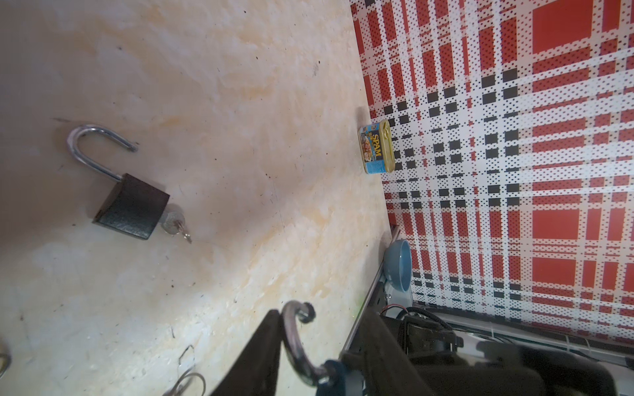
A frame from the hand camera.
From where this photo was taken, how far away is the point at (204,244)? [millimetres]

I'd say 186mm.

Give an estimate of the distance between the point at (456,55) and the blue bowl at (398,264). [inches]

The distance is about 16.9in.

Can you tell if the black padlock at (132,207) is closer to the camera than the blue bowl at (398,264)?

yep

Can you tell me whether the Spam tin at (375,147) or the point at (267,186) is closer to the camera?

I'd say the point at (267,186).

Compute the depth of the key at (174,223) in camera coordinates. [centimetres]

Looks like 16.3cm.

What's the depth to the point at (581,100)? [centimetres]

Somewhere near 39.6cm.

